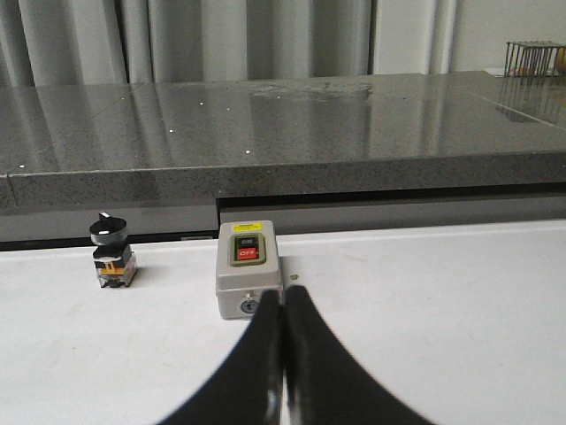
Q1. Give me the range from the camera to pixel (334, 18). (in inches) Digits only.
A1. 43.2

Q2. Give me the range from the camera to pixel (274, 206). (in inches) Digits only.
A2. 21.3

Q3. Give me the range from the camera to pixel (271, 42). (in inches) Digits only.
A3. 44.6

Q4. Give me the range from the camera to pixel (20, 367). (in inches) Digits only.
A4. 13.9

Q5. Give me the range from the camera to pixel (24, 268). (in inches) Digits only.
A5. 19.2

Q6. Give me the range from the camera to pixel (439, 315). (in inches) Digits only.
A6. 15.7

